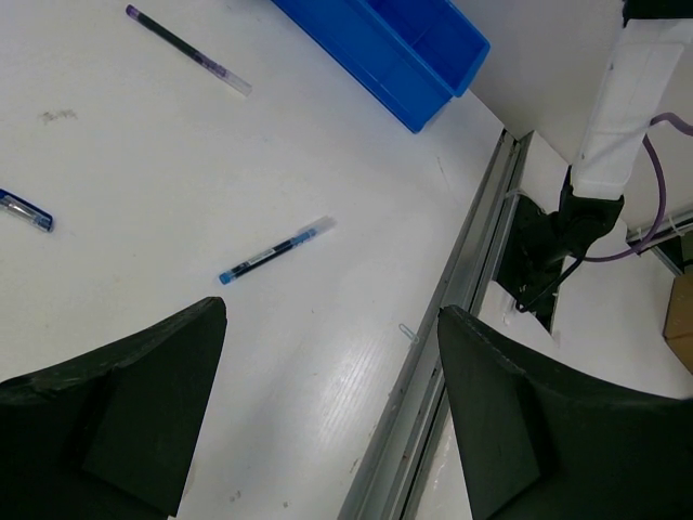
camera-to-pixel 539,423 distance:
71 mm
pixel 364,176 / pixel 476,428 distance:
436 mm
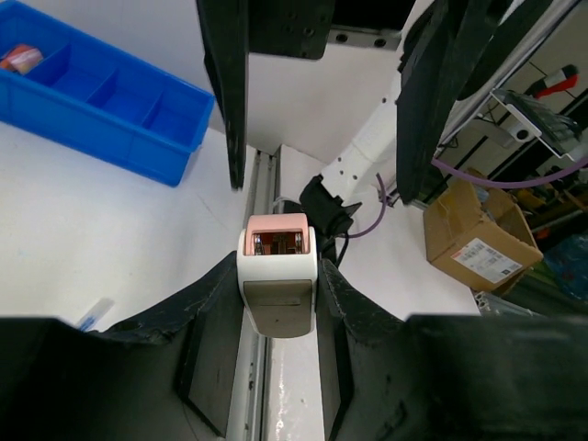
camera-to-pixel 231,249 distance:
570 mm
pixel 130,299 / pixel 45,127 distance:
292 mm
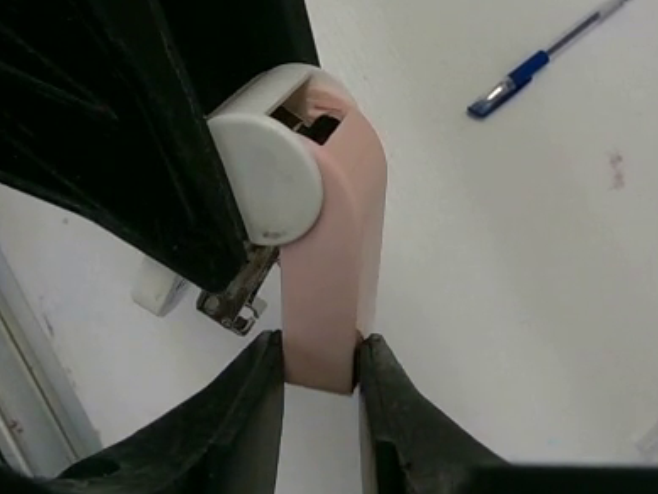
camera-to-pixel 513,237 distance:
440 mm
pixel 403,215 / pixel 374,224 distance:
309 mm
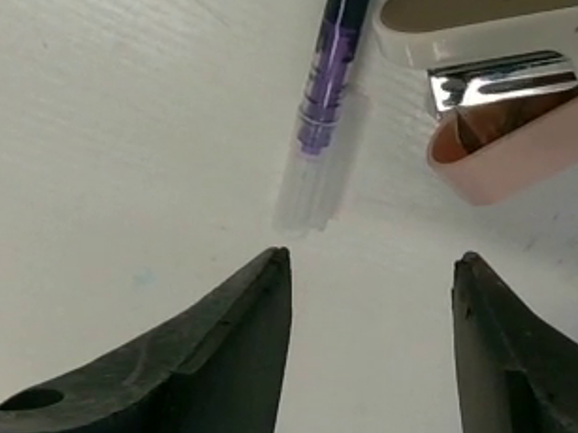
camera-to-pixel 208,83 distance:
189 mm
pixel 208,83 / pixel 509,251 distance:
98 mm
